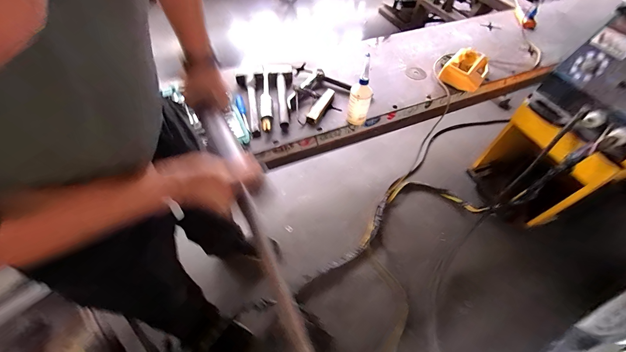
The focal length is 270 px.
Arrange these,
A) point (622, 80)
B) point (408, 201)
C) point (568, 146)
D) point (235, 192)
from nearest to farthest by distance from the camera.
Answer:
point (235, 192), point (622, 80), point (568, 146), point (408, 201)

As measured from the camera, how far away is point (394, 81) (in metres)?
1.17

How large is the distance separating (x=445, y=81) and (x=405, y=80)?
16.3cm

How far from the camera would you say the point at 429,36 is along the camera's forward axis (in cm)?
132.8

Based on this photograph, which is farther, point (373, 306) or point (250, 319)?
point (373, 306)

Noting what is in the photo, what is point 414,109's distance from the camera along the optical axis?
113.6cm

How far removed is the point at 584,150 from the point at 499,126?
911 mm

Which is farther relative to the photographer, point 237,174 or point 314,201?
point 314,201

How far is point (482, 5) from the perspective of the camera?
189.8 centimetres

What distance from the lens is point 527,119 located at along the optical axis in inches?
41.21

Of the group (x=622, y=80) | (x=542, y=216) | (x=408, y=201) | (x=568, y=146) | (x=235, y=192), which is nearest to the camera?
(x=235, y=192)

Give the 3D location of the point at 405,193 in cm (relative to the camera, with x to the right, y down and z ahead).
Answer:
(52.7, 9.8, 152.9)

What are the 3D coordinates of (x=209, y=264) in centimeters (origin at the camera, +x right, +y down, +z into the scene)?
(-40.8, 35.1, 106.0)

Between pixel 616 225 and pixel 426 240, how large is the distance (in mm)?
754

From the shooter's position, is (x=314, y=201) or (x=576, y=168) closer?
(x=576, y=168)

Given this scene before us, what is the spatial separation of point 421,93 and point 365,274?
0.84 metres

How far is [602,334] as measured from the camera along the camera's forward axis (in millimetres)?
821

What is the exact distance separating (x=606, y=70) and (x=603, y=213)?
0.67m

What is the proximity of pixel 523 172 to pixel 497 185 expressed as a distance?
0.431 ft

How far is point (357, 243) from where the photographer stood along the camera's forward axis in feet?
4.23

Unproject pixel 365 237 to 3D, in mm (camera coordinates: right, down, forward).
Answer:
(255, 297, 1298)

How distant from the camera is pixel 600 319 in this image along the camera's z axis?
84.2 centimetres

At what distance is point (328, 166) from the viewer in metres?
1.54
